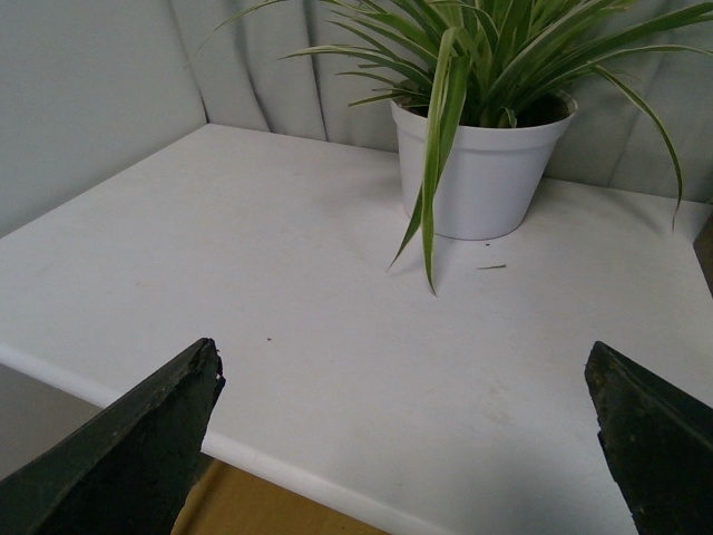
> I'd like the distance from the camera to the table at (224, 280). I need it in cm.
approx. 44.4 centimeters
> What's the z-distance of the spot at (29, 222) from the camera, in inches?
approx. 21.7 inches
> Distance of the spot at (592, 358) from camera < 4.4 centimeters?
no
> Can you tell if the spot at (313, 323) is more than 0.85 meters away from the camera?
no
